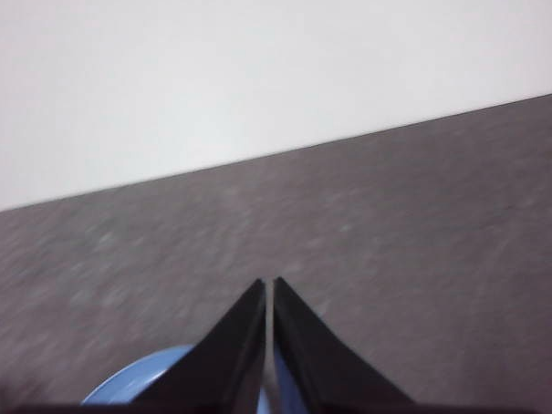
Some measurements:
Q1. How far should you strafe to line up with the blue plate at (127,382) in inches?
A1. left by 5.3 inches

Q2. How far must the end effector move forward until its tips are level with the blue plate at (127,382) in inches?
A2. ~7.9 inches

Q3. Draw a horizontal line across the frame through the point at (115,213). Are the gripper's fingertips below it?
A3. yes

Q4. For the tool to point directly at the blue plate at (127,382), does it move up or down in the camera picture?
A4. down

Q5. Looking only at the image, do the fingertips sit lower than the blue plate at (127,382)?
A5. no

